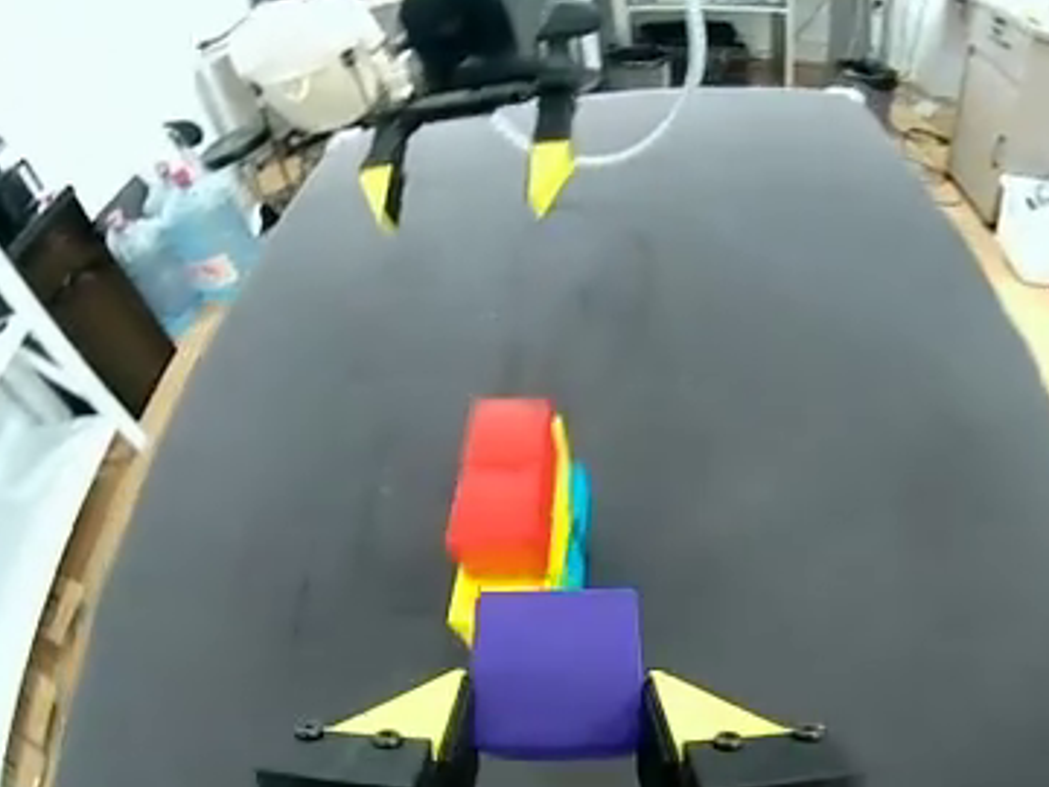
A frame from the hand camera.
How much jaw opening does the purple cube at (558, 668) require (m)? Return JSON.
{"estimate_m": 0.033}
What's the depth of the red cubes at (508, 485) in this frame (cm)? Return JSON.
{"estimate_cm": 21.4}
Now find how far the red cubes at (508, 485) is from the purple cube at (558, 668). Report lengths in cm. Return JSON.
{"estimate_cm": 11.2}
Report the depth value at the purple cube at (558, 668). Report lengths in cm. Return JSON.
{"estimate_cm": 10.7}
